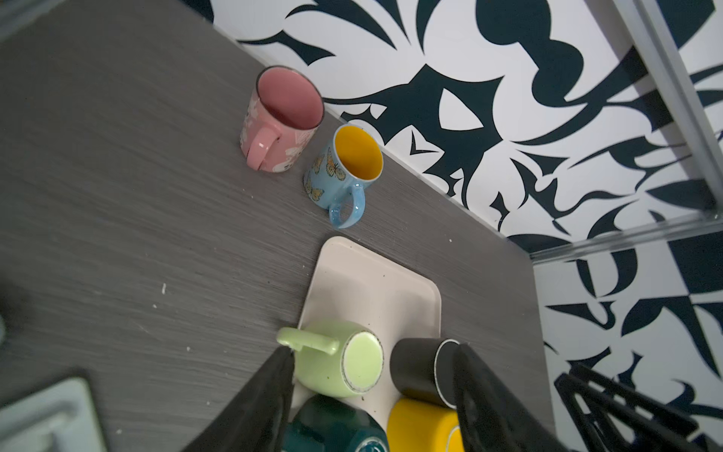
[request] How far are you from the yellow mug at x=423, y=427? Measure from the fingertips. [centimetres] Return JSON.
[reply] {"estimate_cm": 31.9}
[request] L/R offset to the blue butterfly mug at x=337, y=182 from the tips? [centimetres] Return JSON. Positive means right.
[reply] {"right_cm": -4.3}
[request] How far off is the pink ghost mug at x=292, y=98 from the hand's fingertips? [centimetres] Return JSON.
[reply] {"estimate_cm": 34.9}
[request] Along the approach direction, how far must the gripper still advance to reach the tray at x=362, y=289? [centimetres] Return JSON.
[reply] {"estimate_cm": 26.6}
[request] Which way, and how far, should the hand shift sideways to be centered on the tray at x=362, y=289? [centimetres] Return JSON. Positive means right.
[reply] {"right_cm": -0.9}
